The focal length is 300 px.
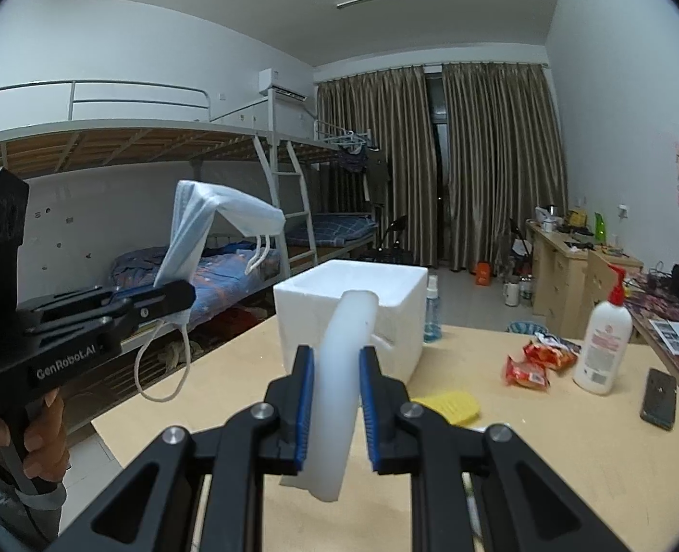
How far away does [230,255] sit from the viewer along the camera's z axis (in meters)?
1.84

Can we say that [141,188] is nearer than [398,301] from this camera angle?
No

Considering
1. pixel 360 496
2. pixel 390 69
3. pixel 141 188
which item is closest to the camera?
pixel 360 496

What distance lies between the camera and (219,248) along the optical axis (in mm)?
2303

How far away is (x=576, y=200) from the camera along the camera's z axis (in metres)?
2.30

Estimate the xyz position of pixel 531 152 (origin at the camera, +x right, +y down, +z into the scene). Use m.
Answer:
(2.270, -1.464, 2.721)

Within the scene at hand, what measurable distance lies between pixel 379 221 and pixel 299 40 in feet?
8.89

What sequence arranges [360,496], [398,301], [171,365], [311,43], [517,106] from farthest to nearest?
[311,43]
[517,106]
[171,365]
[398,301]
[360,496]

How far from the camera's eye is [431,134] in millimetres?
3287

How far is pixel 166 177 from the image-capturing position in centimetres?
213.6

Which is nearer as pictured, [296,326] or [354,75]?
[296,326]

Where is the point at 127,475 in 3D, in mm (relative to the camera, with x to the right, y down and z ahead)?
(-53, 50, 46)

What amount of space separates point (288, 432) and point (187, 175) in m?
2.80

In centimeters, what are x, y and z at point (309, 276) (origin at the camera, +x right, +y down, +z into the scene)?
(-4.7, 0.0, 46.1)

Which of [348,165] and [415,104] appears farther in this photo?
[415,104]

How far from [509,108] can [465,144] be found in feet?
2.55

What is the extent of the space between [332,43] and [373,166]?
6.040ft

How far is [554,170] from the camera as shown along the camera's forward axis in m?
2.62

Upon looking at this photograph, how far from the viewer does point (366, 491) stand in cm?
24.2

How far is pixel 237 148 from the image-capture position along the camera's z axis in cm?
217.9

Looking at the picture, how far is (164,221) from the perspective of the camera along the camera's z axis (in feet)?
7.12

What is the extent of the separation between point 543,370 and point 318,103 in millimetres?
4464

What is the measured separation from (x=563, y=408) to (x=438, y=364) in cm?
23.0
